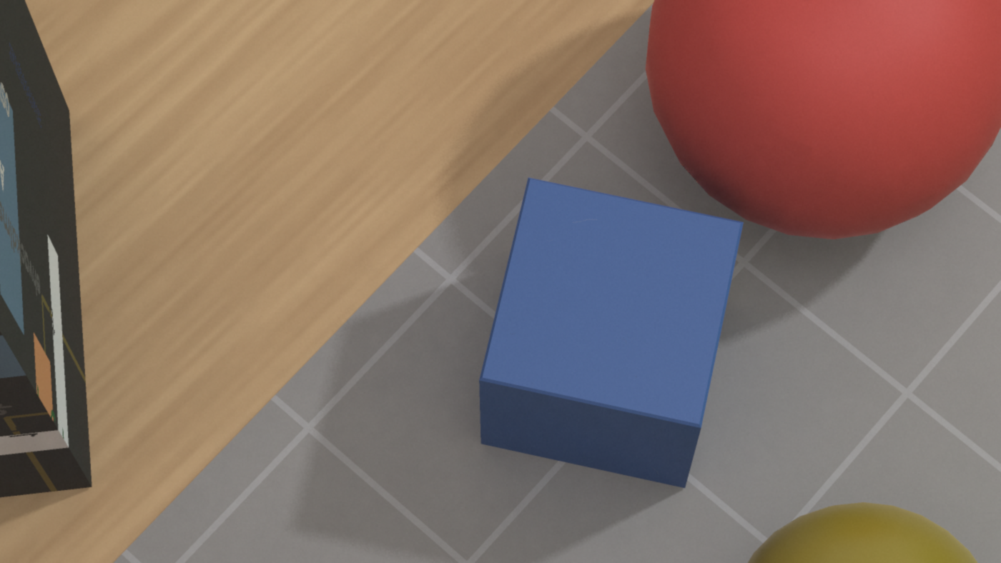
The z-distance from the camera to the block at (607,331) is 49.3 centimeters.
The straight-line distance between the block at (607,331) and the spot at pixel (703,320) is 2.0 centimeters.
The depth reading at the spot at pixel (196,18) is 57.1 centimeters.
